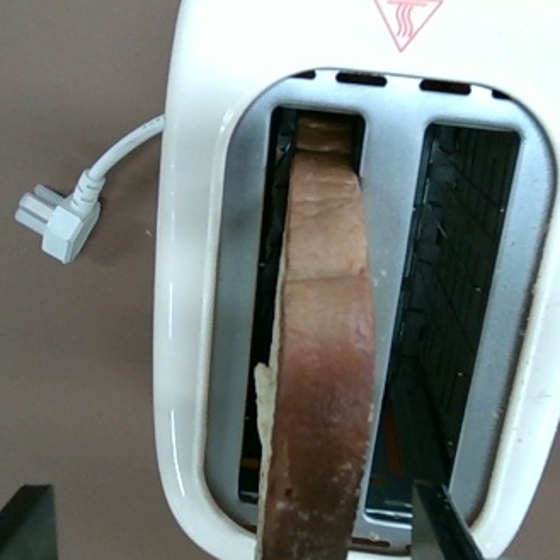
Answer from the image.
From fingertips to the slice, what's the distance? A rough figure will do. ~58 mm
